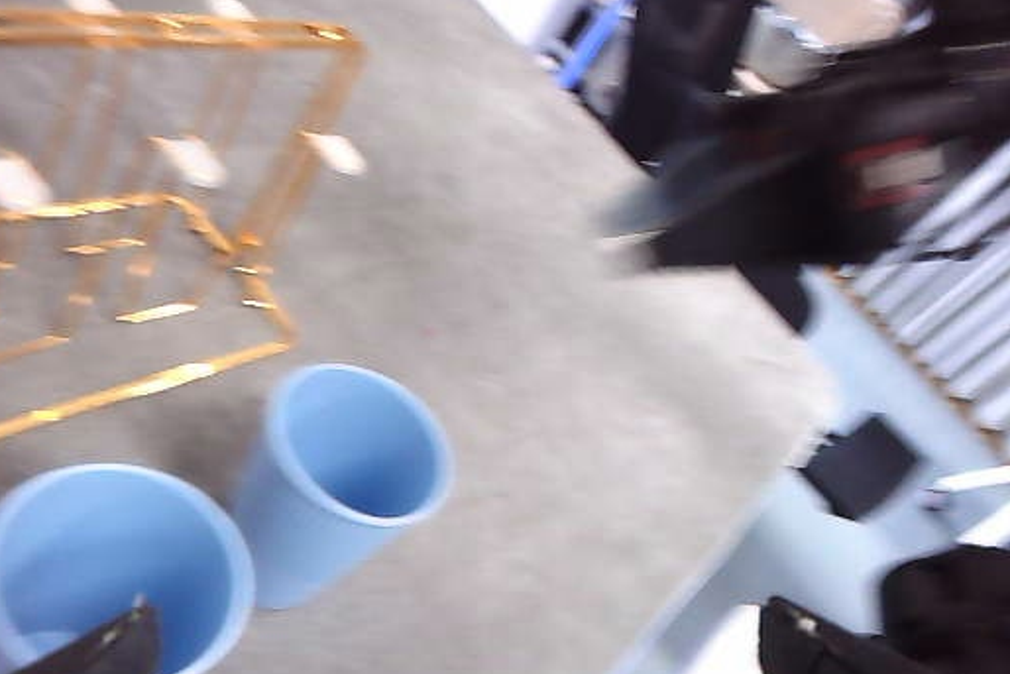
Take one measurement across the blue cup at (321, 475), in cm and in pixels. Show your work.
True size ≈ 7.7 cm
Opposite edges: (270, 400), (373, 551)
Size in the image = √((373 - 270)² + (551 - 400)²) = 183 px
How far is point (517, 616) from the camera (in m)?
0.511
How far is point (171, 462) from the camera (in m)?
0.455
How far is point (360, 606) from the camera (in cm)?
46.3
